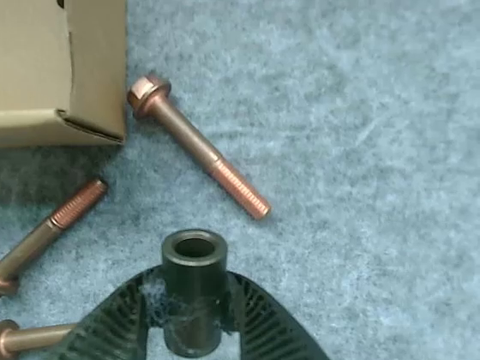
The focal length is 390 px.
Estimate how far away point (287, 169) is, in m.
0.160
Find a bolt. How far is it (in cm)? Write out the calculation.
Pixel: (197, 159)
Edges: (137, 81), (239, 204)
Apparent size = √((239 - 137)² + (204 - 81)²) = 160 px
True size ≈ 6.5 cm
Distance from the camera = focal length · true size / apparent size = 390 · 6.5 / 160 = 15.8 cm
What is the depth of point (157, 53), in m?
0.168
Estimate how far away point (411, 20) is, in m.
0.149
